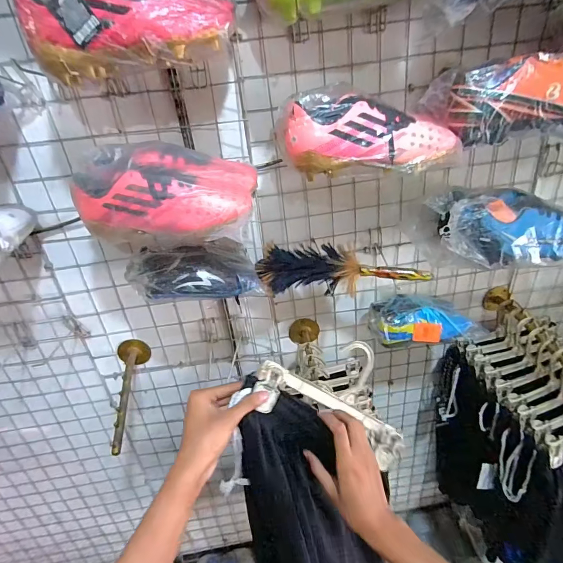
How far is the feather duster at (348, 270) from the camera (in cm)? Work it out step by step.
Edge pixels: (256, 274), (431, 274)
Real span ≈ 33.6 cm
Apparent span = 431 − 256 = 175 px
Focal length ≈ 350 px
Depth = focal length × real span / apparent span = 350 × 33.6 / 175 = 67.2 cm
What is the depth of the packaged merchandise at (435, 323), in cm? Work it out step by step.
Edge pixels: (376, 337), (487, 330)
Real span ≈ 24.1 cm
Apparent span = √((487 − 376)² + (337 − 330)²) = 111 px
Depth = focal length × real span / apparent span = 350 × 24.1 / 111 = 76.0 cm
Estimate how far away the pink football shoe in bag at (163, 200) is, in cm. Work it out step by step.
Edge pixels: (69, 187), (257, 187)
Real span ≈ 28.8 cm
Apparent span = 257 − 69 = 188 px
Depth = focal length × real span / apparent span = 350 × 28.8 / 188 = 53.6 cm
